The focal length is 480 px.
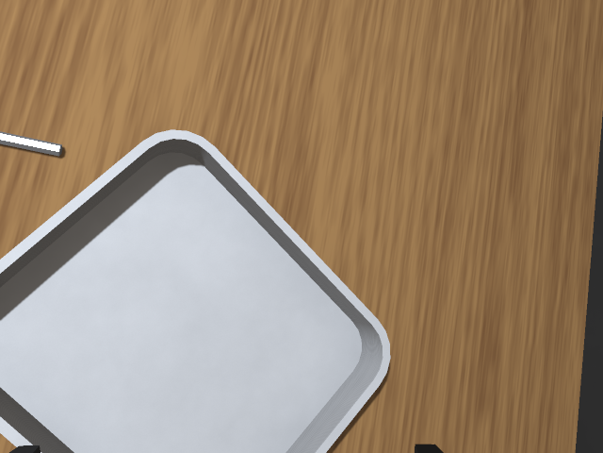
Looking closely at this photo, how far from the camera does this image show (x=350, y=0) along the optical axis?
47.0cm

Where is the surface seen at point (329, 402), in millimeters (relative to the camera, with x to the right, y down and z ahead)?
(24, 151, 415)

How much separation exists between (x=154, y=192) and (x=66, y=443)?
0.197 metres

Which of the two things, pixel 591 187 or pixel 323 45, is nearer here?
pixel 323 45

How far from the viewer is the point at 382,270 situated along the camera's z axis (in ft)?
1.478

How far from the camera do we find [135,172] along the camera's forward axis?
15.27 inches

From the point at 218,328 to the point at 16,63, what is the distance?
0.260 metres

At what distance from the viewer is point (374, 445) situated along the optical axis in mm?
430

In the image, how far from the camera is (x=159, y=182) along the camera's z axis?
394 mm

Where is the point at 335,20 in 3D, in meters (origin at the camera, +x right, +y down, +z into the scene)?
(0.033, -0.197, 0.463)

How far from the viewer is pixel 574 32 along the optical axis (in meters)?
0.556

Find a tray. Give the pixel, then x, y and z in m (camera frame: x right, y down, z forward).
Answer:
(179, 319), at (-0.098, 0.074, 0.388)

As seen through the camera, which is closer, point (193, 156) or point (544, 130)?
point (193, 156)

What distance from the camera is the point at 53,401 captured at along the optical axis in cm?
35.5

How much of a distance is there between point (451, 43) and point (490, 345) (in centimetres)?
30.9

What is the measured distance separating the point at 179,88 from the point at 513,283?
1.230 ft

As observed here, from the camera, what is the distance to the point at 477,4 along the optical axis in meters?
0.517

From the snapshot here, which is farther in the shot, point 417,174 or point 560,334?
point 560,334
